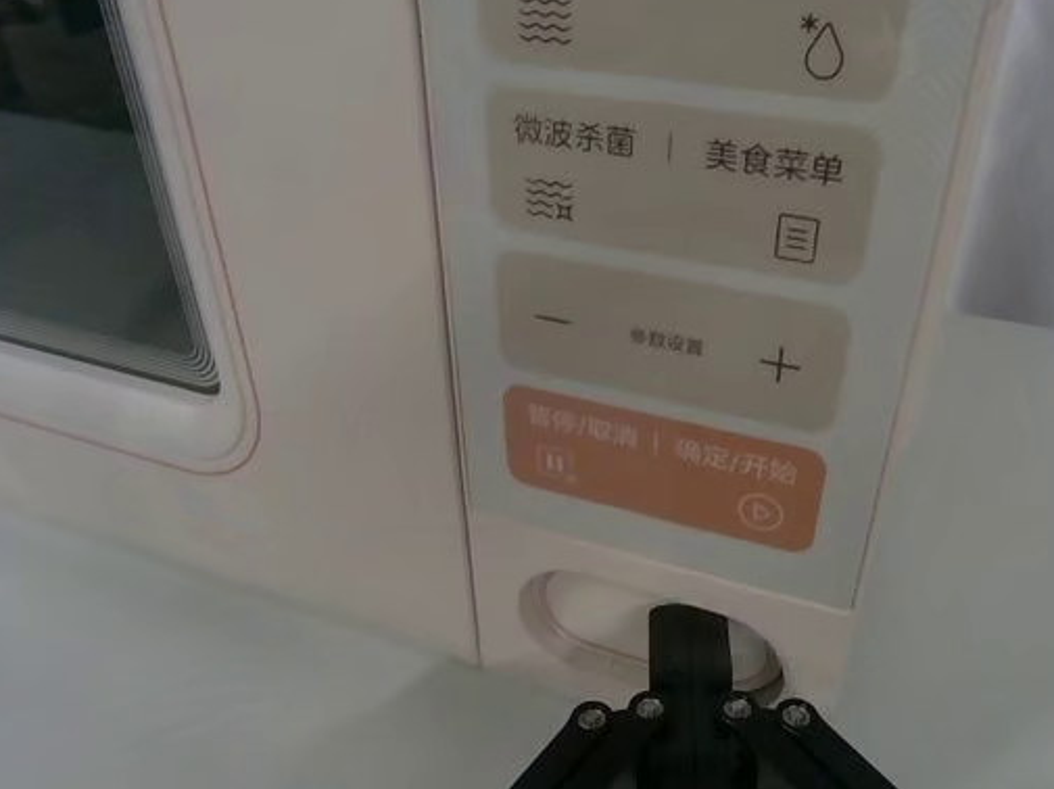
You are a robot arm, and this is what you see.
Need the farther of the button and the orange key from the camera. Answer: the button
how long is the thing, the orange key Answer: 2 inches
